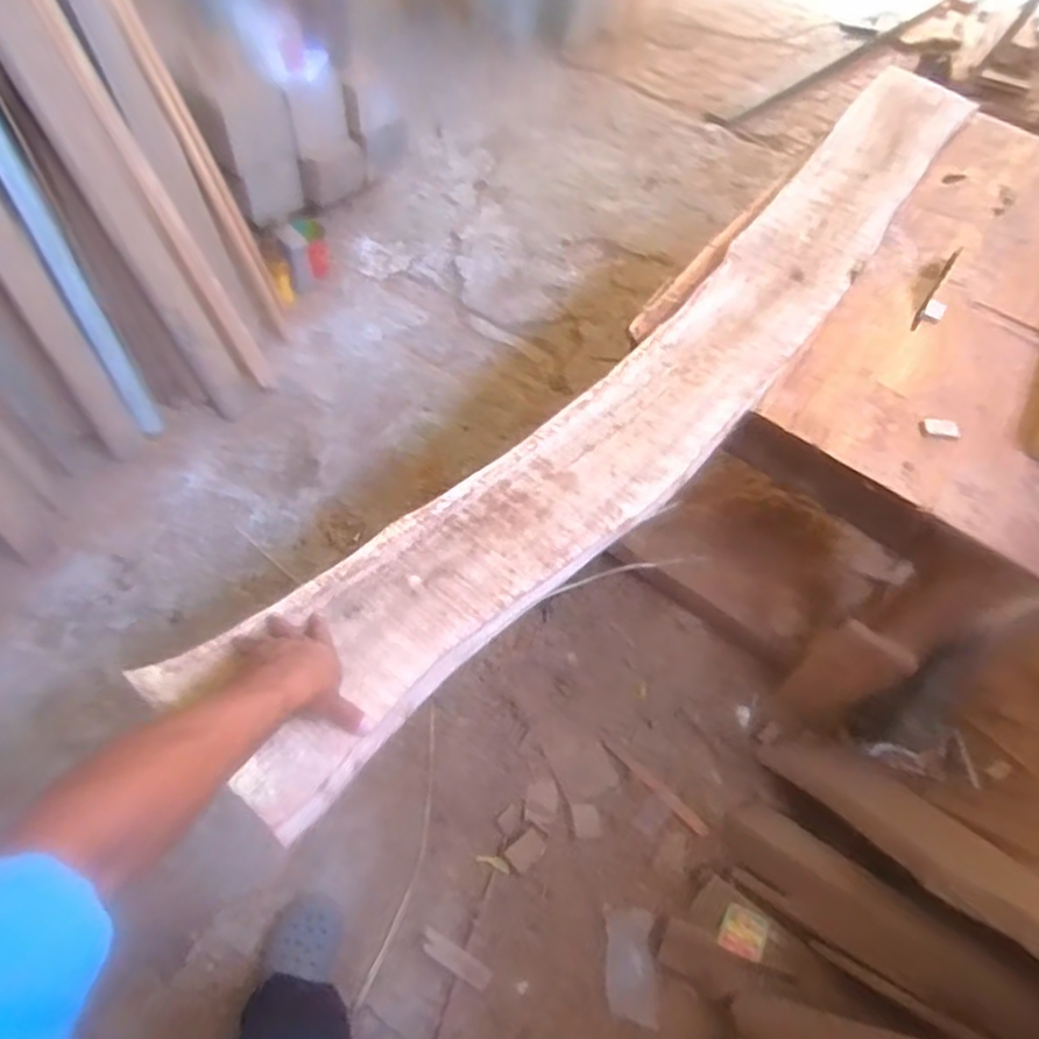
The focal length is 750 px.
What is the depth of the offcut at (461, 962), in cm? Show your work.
Opposite edges: (422, 933), (488, 983)
Physical size ≈ 14.2 cm
Size in the image = √((488 − 422)² + (983 − 933)²) = 83 px
Distance = focal length × physical size ÷ size in the image = 750 × 14.2 ÷ 83 = 128.3 cm
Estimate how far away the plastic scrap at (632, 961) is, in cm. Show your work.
Opposite edges: (629, 907), (633, 1023)
Physical size ≈ 20.2 cm
Size in the image = √((633 − 629)² + (1023 − 907)²) = 116 px
Distance = focal length × physical size ÷ size in the image = 750 × 20.2 ÷ 116 = 130.6 cm
